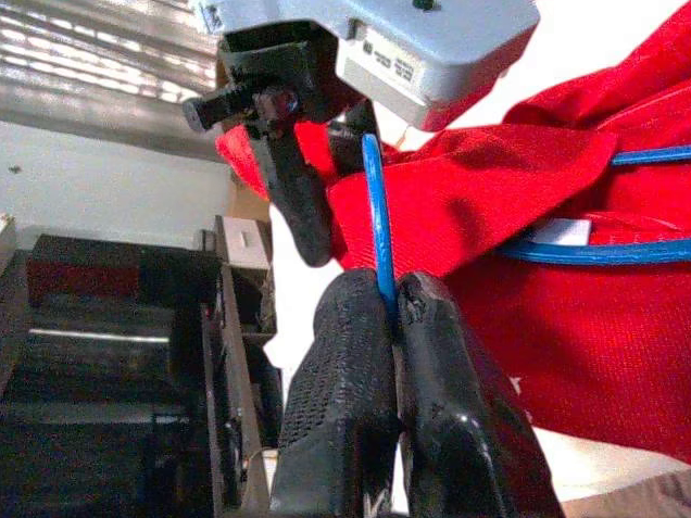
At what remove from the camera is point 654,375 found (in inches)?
4.80

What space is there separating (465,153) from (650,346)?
8.9 cm

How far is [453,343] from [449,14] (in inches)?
3.24

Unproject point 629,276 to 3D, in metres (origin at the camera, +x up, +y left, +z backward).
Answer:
(-0.006, -0.090, -0.138)

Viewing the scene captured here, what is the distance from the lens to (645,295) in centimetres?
13.2

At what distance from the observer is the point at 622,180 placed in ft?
0.52

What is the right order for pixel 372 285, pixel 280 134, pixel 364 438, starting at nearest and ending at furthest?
pixel 364 438
pixel 372 285
pixel 280 134

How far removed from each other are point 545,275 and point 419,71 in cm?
8.8

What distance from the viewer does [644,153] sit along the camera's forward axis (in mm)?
154

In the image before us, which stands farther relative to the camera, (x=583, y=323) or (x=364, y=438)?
(x=583, y=323)

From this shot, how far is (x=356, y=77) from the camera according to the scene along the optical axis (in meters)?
0.12

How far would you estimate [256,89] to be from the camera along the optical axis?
160mm

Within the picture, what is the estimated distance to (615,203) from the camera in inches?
6.18

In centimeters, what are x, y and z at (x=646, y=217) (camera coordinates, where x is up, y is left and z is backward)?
(1.4, -10.1, -14.7)

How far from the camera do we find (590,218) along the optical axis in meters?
0.15

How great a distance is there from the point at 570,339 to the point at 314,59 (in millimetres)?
123

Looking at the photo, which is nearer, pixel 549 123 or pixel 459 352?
pixel 459 352

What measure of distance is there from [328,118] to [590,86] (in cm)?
10.5

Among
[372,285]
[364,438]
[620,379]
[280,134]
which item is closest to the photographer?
[364,438]

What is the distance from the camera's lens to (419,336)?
6.9cm

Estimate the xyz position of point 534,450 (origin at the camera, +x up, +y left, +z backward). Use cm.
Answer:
(-2.6, -2.6, -6.0)

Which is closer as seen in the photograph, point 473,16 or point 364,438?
point 364,438
